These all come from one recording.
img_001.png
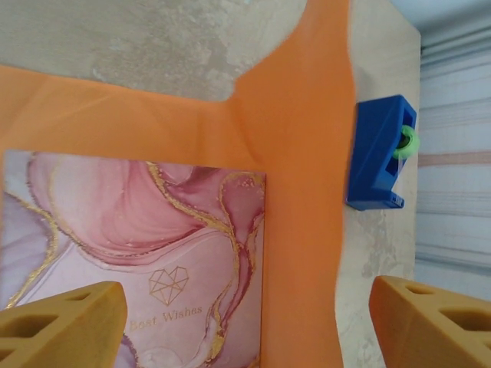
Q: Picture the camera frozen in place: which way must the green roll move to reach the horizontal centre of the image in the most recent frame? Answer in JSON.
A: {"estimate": "left"}
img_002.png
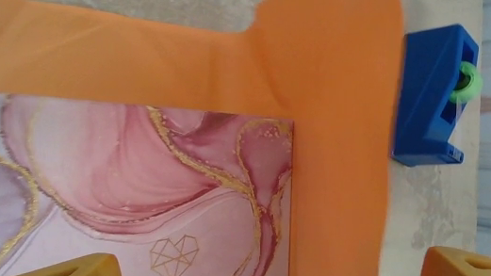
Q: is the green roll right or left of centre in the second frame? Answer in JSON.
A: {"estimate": "right"}
